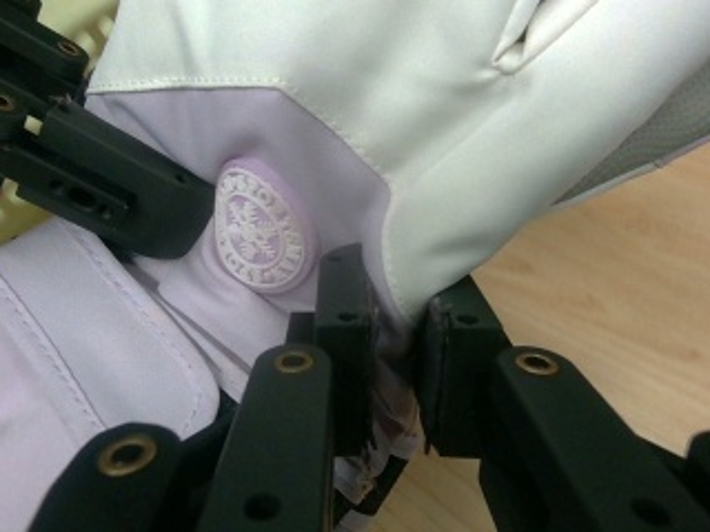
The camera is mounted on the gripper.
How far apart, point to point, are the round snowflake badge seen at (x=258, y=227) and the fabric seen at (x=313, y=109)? 2.8 centimetres
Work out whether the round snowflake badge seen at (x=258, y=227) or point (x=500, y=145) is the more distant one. the round snowflake badge seen at (x=258, y=227)
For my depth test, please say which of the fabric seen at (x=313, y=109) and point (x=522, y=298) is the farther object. point (x=522, y=298)
